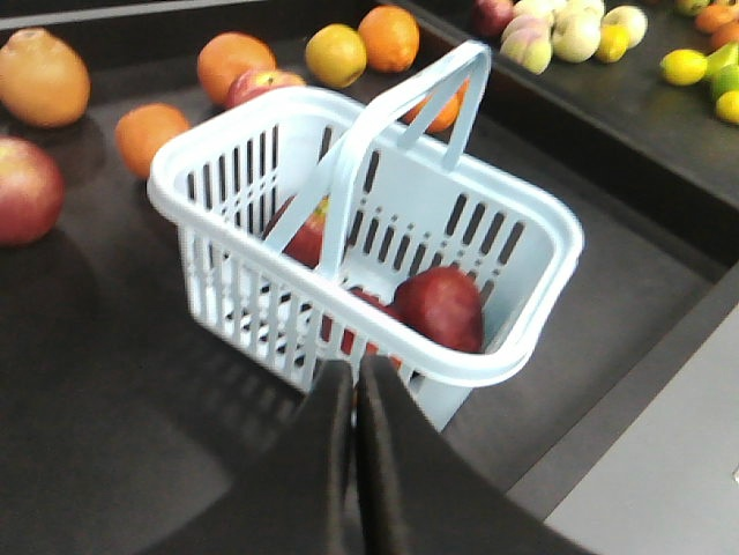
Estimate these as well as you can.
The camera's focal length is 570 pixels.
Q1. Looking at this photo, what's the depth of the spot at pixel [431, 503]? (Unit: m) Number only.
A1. 0.068

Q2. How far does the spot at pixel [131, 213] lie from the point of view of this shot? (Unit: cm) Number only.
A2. 55.4

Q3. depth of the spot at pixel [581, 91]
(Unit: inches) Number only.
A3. 35.7

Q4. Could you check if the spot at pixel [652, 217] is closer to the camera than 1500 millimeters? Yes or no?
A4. yes

